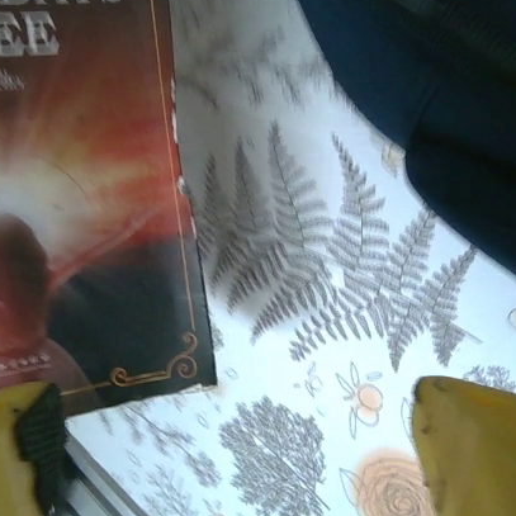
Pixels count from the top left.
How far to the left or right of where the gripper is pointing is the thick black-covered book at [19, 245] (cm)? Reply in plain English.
The horizontal offset in the image from the tool tip to the thick black-covered book at [19, 245] is 7 cm left.
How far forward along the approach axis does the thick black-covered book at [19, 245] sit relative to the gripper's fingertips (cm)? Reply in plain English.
Moving straight along its axis, the tool tip reaches the level of the thick black-covered book at [19, 245] after 8 cm.
